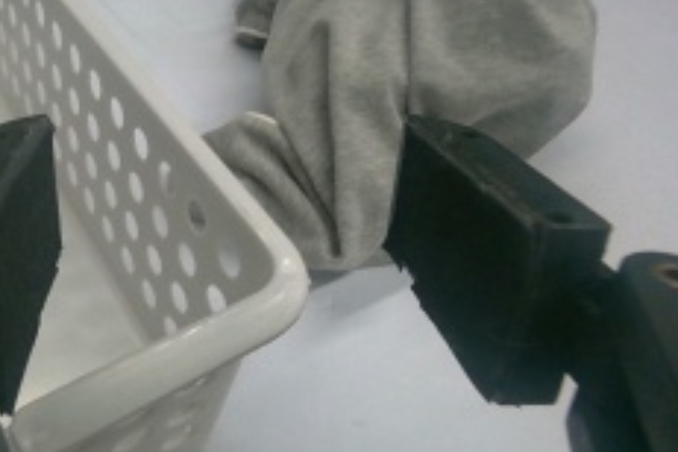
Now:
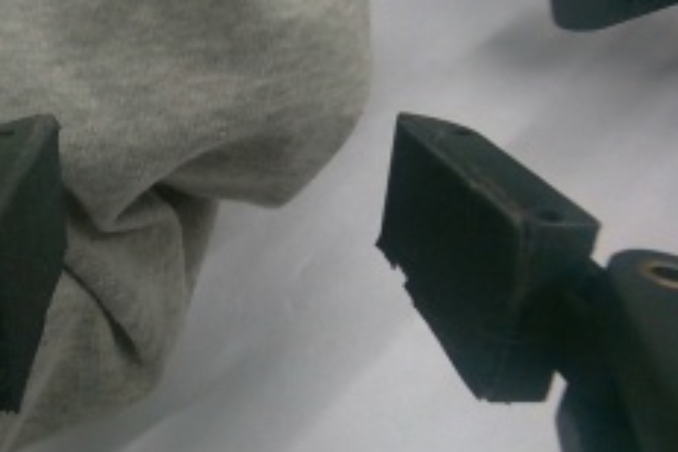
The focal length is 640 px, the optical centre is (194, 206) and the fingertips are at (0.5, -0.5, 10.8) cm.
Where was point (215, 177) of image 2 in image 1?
[505, 127]
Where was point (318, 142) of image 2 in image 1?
[565, 112]
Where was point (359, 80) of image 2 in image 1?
[588, 88]
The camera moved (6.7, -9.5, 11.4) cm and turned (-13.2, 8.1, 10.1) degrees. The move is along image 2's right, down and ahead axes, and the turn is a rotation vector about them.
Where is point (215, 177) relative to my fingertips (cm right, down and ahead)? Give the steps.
In image 1: (505, 127)
Lens distortion: small
Corrected for the turn = (505, 127) rotated by (13.2, -8.1, -10.1) degrees = (384, -68)
Parallax in y = -68 − 177 = -245 px
Pixels from centre = -68 − 206 = -274 px
Depth = (focal length × move down − pixels from centre × move ahead) ÷ parallax = (640 × (-9.5) − (-274) × 11.4) ÷ (-245) = (-6080 − (-3123.6)) ÷ (-245) = -2956.4 ÷ (-245) = 12.1 cm
Right of the camera = (x − centre x) × depth ÷ focal length = (215 − 194) × 12.1 ÷ 640 = 0.4 cm
Down from the camera = (y − centre y) × depth ÷ focal length = (177 − 206) × 12.1 ÷ 640 = -0.5 cm
Offset = (right, down, depth) − fingertips = (0.4, -0.5, 12.1) − (0.5, -0.5, 10.8) = (-0.1, 0.0, 1.3) cm
Between the fingers? maybe
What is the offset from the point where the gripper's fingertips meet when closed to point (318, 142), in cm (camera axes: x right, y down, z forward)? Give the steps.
In image 1: (565, 112)
Lens distortion: small
Corrected for the turn = (565, 112) rotated by (13.2, -8.1, -10.1) degrees = (440, -92)
Parallax in y = -92 − 142 = -234 px
Pixels from centre = -92 − 206 = -298 px
Depth = (focal length × move down − pixels from centre × move ahead) ÷ parallax = (640 × (-9.5) − (-298) × 11.4) ÷ (-234) = (-6080 − (-3397.2)) ÷ (-234) = -2682.8 ÷ (-234) = 11.5 cm
Right of the camera = (x − centre x) × depth ÷ focal length = (318 − 194) × 11.5 ÷ 640 = 2.2 cm
Down from the camera = (y − centre y) × depth ÷ focal length = (142 − 206) × 11.5 ÷ 640 = -1.1 cm
Offset = (right, down, depth) − fingertips = (2.2, -1.1, 11.5) − (0.5, -0.5, 10.8) = (1.7, -0.6, 0.7) cm
Between the fingers? maybe
